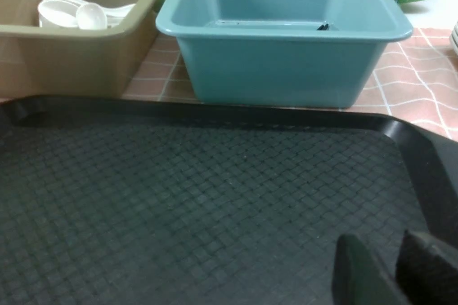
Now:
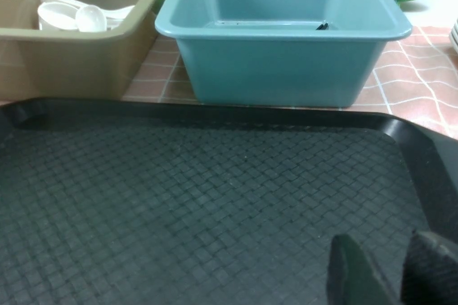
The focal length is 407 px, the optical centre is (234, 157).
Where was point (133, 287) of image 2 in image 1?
[132, 286]
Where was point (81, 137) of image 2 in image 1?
[80, 135]
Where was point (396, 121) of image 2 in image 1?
[396, 123]
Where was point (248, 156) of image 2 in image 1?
[247, 156]
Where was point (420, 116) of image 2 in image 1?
[420, 118]
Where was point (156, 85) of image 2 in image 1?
[156, 83]
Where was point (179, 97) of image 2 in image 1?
[179, 96]
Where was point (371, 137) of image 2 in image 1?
[371, 138]
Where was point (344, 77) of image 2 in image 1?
[344, 78]
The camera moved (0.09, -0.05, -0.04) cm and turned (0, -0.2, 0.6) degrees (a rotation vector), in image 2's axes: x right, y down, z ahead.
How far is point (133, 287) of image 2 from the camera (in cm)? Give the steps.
In image 1: (132, 286)
Lens distortion: small
With the camera's turn undone = (132, 286) rotated by (0, 0.2, -0.6) degrees = (135, 287)
Shift in x = 135 - 133 = 2 px, too small to triangulate
Estimated depth ≈ 26.6 cm
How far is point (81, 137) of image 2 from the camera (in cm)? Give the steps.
In image 1: (80, 135)
Lens distortion: small
With the camera's turn undone = (80, 135) rotated by (0, 0.2, -0.6) degrees = (81, 137)
Shift in x = 81 - 81 = 0 px, too small to triangulate
Estimated depth ≈ 39.4 cm
